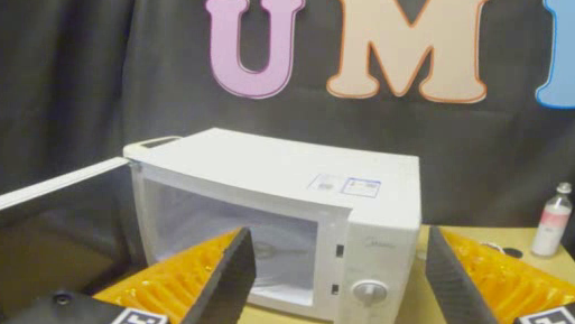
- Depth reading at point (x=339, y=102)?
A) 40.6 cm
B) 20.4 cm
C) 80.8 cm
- C
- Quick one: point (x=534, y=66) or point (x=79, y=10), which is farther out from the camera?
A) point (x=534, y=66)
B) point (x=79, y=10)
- B
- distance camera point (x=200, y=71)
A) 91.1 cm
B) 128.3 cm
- A
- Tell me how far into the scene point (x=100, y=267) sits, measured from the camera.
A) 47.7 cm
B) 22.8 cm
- A
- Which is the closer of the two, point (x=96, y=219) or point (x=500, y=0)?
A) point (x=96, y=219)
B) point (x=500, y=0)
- A
